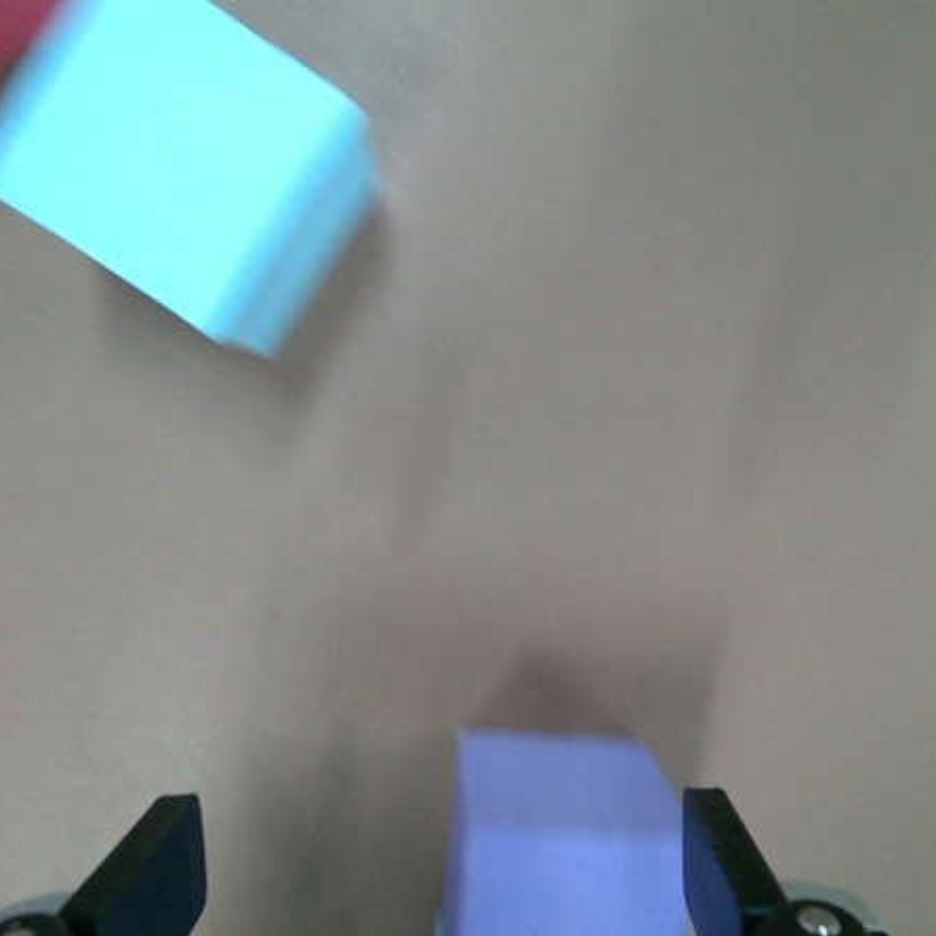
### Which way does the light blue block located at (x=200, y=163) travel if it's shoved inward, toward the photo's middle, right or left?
Right.

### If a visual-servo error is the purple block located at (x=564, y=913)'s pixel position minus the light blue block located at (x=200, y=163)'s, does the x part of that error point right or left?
Right.

